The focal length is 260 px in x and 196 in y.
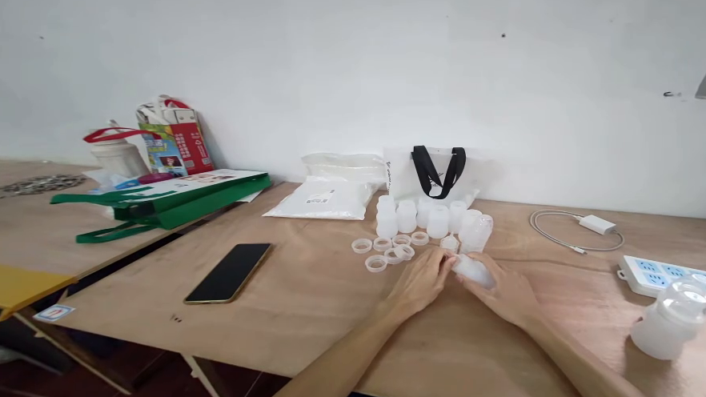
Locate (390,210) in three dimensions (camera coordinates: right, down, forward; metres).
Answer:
(0.092, 0.037, 0.626)

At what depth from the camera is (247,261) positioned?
2.039ft

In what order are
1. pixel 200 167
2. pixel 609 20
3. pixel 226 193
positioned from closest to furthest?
pixel 609 20, pixel 226 193, pixel 200 167

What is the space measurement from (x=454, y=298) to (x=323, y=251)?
0.31m

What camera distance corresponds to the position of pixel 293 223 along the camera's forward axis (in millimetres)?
748

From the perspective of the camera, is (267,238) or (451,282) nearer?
(451,282)

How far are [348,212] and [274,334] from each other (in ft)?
1.11

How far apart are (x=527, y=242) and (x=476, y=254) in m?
0.24

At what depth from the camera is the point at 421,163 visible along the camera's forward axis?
1.844 feet

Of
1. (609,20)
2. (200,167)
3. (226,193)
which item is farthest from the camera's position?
(200,167)

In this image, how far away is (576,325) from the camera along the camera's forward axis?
0.37 meters

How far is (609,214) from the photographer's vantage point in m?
0.61

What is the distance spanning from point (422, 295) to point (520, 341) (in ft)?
0.56

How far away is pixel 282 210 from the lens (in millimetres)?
787

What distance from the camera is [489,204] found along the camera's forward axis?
2.429ft

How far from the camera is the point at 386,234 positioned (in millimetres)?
628

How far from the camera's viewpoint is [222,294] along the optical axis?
0.55 m

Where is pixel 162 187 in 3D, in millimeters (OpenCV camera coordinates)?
(-502, -52, 838)

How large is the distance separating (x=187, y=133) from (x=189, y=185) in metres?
0.27

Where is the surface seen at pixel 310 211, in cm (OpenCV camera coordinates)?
(-10.8, 4.1, 75.1)

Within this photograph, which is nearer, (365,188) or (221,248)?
(221,248)

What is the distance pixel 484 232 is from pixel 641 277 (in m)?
0.30
